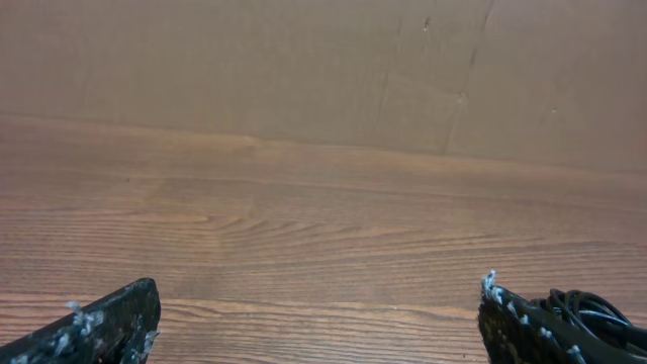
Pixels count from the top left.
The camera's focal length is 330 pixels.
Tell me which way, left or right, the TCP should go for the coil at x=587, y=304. Right, that's it.
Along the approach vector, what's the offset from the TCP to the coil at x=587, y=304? The coil at x=587, y=304 is 15.3 centimeters ahead.
